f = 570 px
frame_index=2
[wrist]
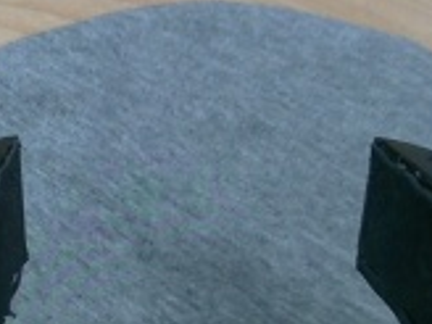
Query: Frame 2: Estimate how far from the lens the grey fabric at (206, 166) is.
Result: about 0.151m
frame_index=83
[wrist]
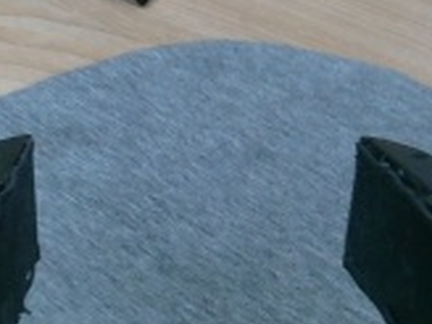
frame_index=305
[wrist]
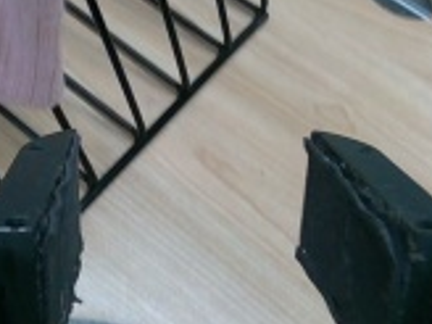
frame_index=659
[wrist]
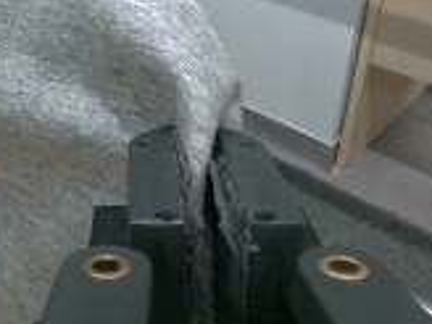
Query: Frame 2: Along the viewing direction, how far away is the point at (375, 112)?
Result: about 0.166m
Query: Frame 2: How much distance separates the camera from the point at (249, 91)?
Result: about 0.164m
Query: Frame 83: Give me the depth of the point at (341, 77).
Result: about 0.196m
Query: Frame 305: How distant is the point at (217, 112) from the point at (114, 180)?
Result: about 0.058m
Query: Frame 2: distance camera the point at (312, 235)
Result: about 0.146m
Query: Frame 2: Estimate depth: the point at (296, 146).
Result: about 0.158m
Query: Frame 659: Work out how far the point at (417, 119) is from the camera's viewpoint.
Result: about 1.766m
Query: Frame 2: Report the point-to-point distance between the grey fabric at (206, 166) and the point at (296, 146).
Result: about 0.025m
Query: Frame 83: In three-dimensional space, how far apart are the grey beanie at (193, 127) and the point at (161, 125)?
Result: about 0.010m
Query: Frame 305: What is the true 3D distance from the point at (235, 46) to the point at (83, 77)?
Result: about 0.075m
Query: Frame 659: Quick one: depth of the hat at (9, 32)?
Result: about 0.119m
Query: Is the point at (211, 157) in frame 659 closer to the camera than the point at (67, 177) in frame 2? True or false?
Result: true
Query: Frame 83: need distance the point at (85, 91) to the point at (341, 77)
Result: about 0.085m
